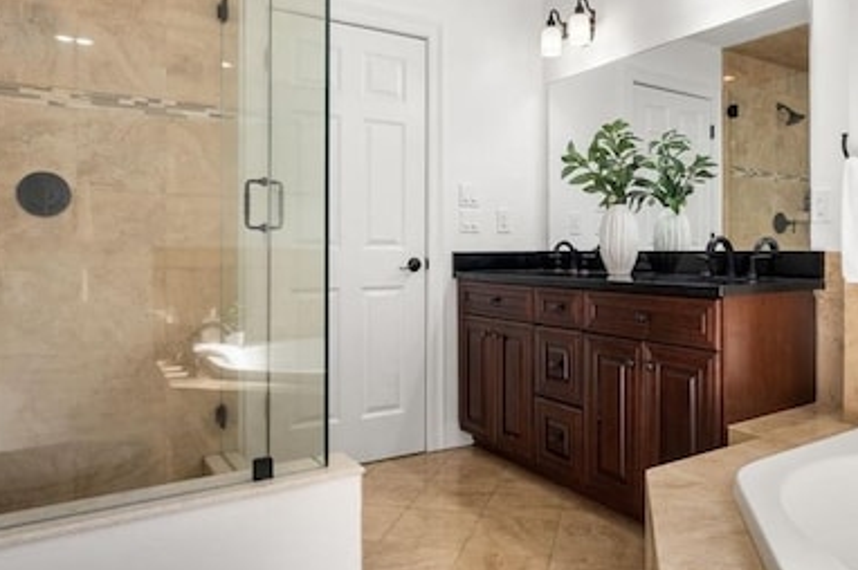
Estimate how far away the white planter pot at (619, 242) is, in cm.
256.6
